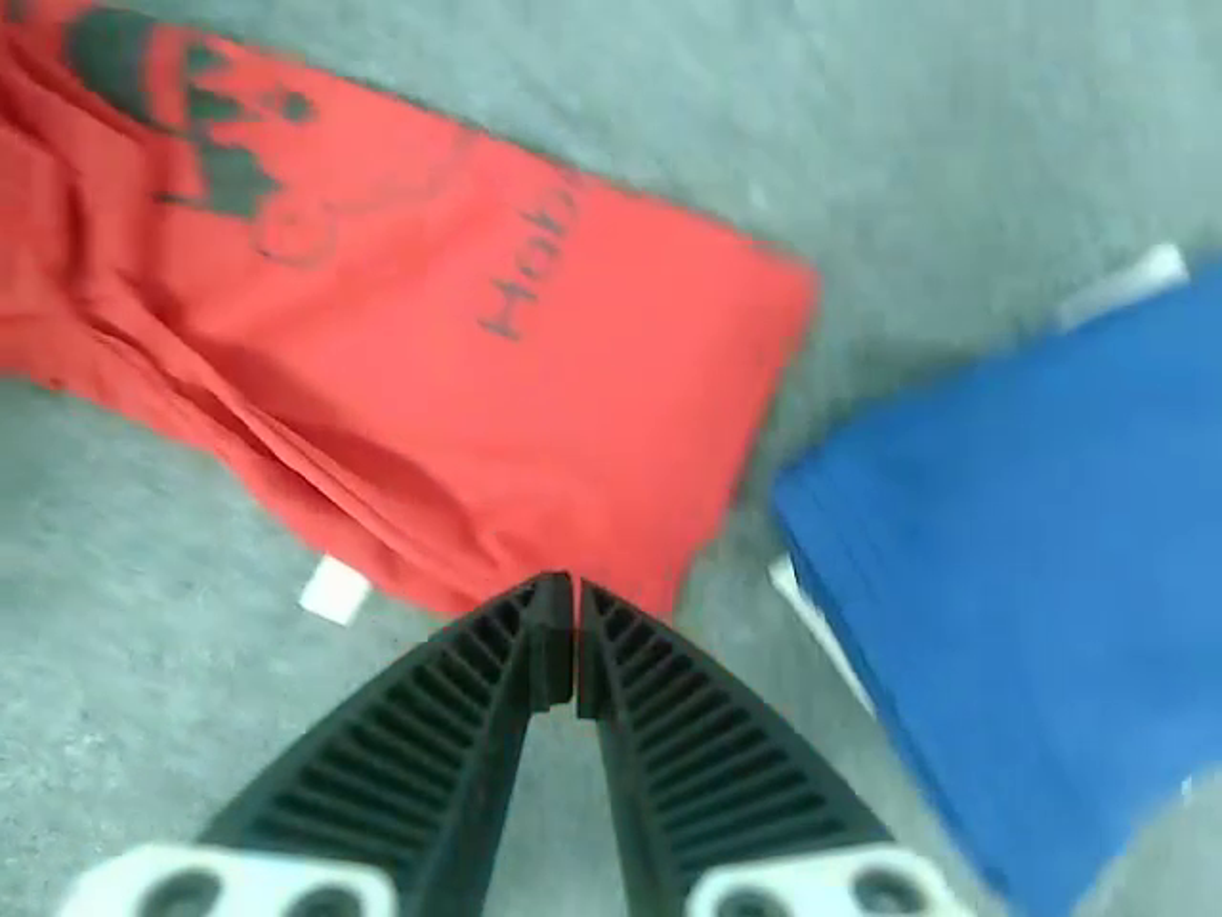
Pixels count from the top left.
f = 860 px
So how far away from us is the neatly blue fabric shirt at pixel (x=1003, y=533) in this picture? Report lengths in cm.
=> I'd say 25.6 centimeters.
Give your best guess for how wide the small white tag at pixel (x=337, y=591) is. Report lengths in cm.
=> About 1.7 centimeters across.
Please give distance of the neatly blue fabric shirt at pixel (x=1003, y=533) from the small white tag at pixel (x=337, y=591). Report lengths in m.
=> Just about 0.202 meters.
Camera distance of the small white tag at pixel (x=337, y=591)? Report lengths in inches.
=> About 10.5 inches from the camera.
